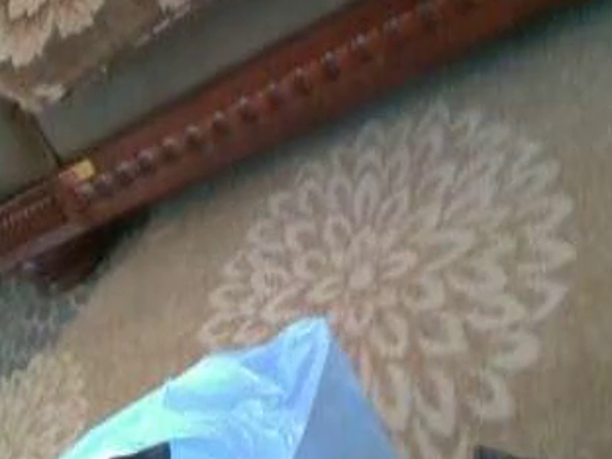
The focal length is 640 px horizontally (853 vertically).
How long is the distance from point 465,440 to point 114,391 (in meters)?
0.484

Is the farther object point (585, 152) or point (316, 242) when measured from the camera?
point (316, 242)

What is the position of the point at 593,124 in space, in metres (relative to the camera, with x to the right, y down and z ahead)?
(0.305, -0.083, 0.690)

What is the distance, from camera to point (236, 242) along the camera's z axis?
89.2 cm

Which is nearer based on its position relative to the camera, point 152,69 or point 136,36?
point 136,36

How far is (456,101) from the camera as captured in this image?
0.830 m

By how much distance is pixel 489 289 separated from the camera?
634 mm

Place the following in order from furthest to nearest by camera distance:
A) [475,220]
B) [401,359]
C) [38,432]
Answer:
[38,432]
[475,220]
[401,359]

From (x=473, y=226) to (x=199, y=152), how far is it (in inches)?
14.47

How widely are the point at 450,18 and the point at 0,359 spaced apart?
2.639 feet

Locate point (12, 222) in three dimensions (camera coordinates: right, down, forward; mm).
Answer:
(-443, -8, 948)

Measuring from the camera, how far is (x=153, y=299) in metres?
0.911

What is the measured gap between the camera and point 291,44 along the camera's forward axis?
30.55 inches

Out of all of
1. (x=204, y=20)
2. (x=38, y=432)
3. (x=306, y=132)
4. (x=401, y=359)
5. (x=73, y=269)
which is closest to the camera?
(x=401, y=359)

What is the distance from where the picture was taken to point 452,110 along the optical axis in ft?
2.693

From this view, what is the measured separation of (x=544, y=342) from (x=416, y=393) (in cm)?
12.0

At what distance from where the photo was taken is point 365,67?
2.511ft

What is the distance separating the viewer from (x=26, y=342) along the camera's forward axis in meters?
1.023

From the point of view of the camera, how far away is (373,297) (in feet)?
2.315

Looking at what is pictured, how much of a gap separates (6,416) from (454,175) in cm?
68.6

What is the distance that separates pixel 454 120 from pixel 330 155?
6.98 inches

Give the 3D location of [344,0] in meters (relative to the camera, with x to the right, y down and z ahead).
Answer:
(0.044, -0.198, 0.745)

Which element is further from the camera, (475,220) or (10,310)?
(10,310)
